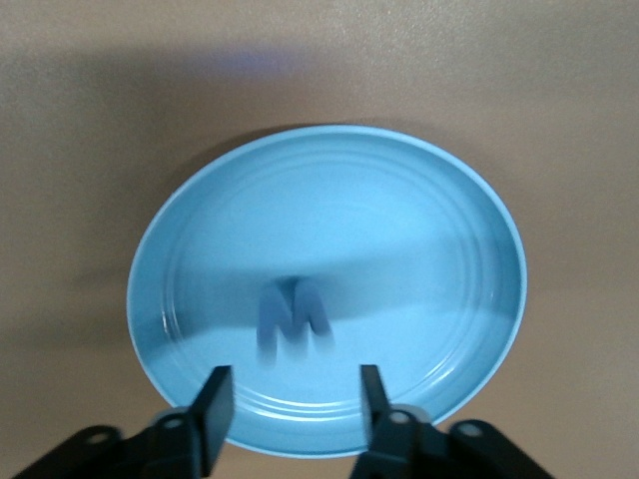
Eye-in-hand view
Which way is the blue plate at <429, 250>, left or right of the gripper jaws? Right
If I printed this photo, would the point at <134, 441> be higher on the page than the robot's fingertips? No
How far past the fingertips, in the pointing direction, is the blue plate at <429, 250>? 42 millimeters
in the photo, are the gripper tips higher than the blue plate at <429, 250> No
